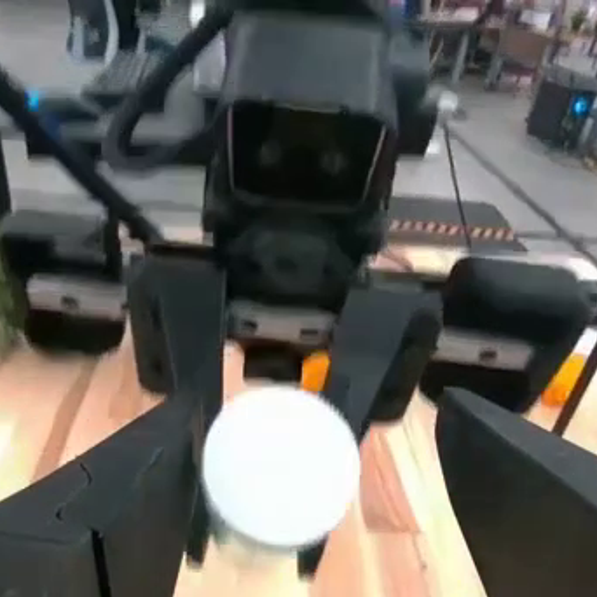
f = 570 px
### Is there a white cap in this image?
yes

